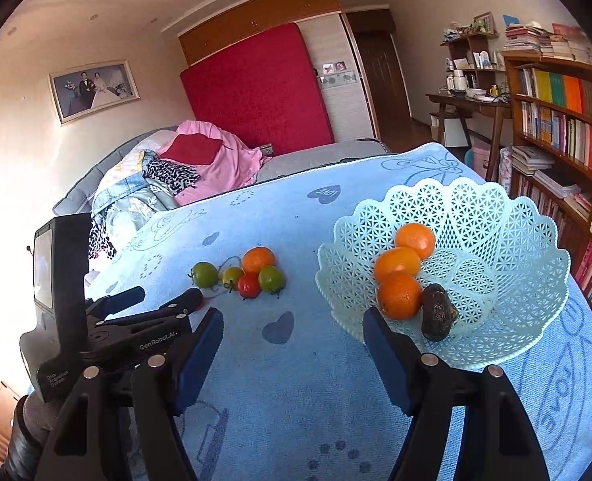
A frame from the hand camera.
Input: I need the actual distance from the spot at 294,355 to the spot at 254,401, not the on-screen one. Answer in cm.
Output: approximately 5.3 cm
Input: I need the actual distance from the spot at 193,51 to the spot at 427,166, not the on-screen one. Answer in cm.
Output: approximately 398.8 cm
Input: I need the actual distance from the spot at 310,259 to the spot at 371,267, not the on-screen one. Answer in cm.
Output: approximately 8.4 cm
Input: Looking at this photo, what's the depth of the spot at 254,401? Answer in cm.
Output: approximately 16.4 cm
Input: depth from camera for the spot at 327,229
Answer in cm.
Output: approximately 33.3 cm
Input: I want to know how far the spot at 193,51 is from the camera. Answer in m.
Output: approximately 2.649 m
